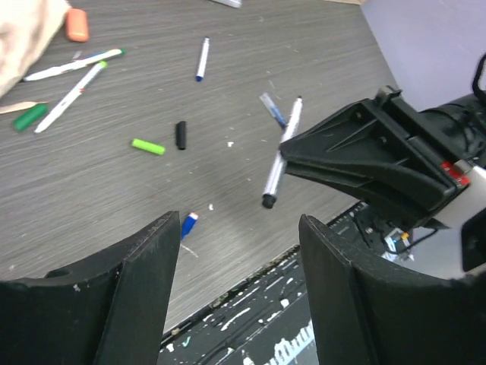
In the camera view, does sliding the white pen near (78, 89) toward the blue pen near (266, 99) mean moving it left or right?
right
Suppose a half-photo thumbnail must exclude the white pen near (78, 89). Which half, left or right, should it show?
right
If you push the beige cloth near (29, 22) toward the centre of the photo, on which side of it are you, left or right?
left
